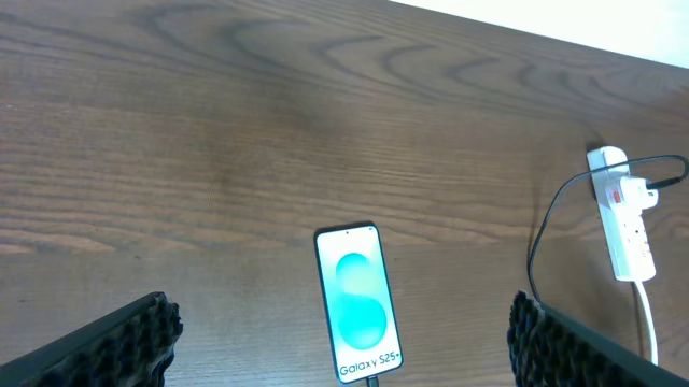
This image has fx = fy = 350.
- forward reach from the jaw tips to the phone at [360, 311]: 8.3 inches
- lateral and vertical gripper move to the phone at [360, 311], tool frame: 0.5 inches right and 8.1 inches down
